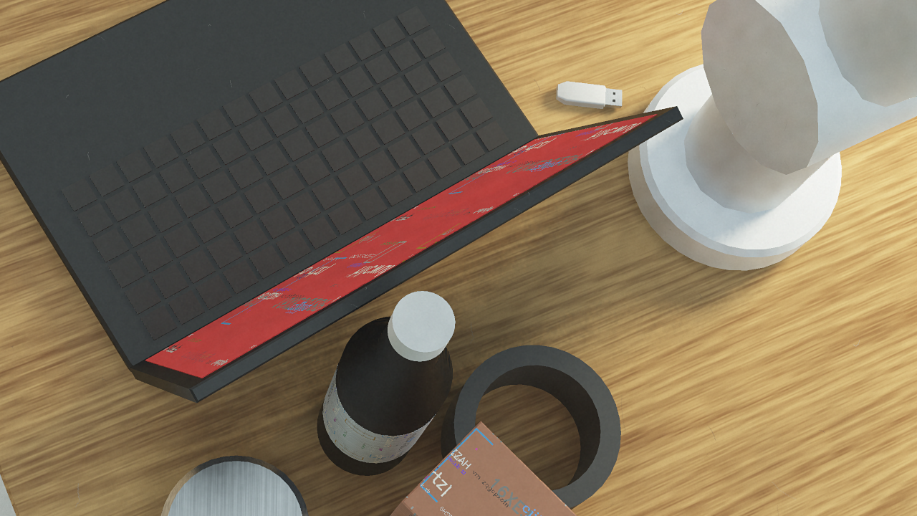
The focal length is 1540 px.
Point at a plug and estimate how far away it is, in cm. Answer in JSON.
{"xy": [588, 95], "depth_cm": 103.2}
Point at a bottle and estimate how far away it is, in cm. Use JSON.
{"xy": [388, 385], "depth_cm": 77.6}
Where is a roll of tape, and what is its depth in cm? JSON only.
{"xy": [563, 386], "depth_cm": 94.5}
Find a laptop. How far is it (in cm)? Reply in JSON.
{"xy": [273, 169], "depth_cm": 97.0}
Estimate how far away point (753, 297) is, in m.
1.015
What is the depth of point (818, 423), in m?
0.994
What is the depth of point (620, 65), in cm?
105.3
